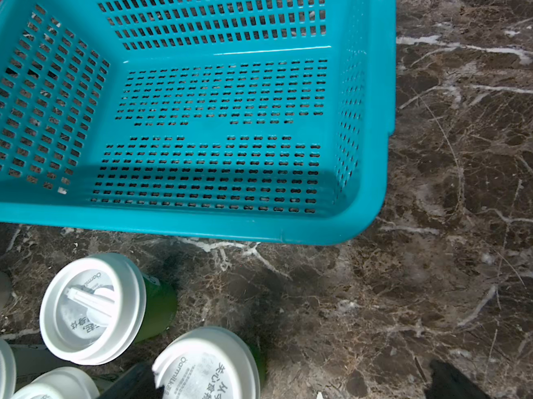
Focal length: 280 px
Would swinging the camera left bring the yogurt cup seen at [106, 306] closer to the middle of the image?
yes
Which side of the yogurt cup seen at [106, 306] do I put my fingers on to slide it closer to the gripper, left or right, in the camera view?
left
